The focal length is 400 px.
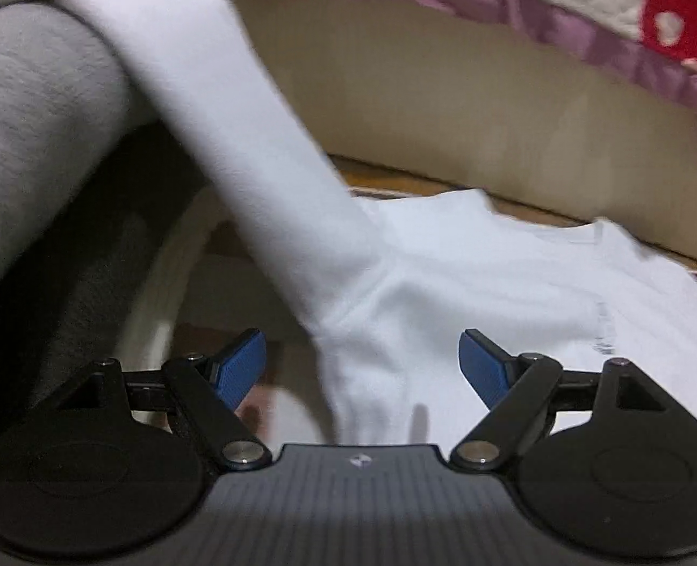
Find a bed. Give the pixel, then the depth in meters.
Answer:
[461, 115], 0.408 meters

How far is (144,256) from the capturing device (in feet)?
0.578

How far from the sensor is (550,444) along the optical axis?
0.205 feet

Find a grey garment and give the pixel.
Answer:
[4,136]

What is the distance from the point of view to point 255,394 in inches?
9.36

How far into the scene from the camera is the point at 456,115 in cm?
41.0

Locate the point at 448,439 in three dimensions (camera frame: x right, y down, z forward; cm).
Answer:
(6.4, 10.2, 24.1)

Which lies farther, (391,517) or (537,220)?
(537,220)

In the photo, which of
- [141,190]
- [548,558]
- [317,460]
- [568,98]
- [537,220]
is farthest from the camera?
[537,220]

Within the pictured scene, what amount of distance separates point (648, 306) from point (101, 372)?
1.688 feet

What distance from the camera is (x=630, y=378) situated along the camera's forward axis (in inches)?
3.25

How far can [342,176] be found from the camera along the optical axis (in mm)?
439

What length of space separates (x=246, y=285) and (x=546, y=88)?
0.373 m

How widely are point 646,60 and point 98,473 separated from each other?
1.731 feet

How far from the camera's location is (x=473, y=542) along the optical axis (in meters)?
0.045

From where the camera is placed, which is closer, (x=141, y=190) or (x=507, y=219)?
(x=141, y=190)

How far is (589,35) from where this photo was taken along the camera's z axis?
0.308 metres

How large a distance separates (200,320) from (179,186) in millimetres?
96

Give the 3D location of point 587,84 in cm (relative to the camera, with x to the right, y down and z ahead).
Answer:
(26.9, -21.8, 35.2)

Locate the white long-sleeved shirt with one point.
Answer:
(488, 287)
